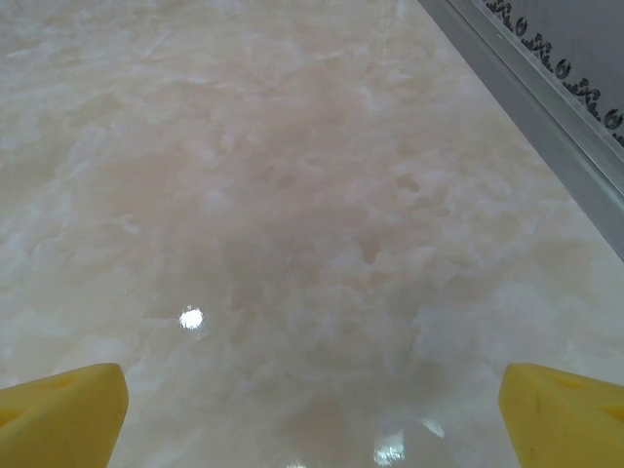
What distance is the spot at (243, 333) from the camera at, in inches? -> 7.1 in.
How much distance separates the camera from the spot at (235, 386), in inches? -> 6.6 in.
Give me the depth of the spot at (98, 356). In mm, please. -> 177 mm.
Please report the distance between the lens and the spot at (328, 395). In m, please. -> 0.166 m.
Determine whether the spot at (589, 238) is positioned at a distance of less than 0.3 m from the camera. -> Yes.
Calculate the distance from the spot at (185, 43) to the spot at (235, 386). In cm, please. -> 24.7 cm.
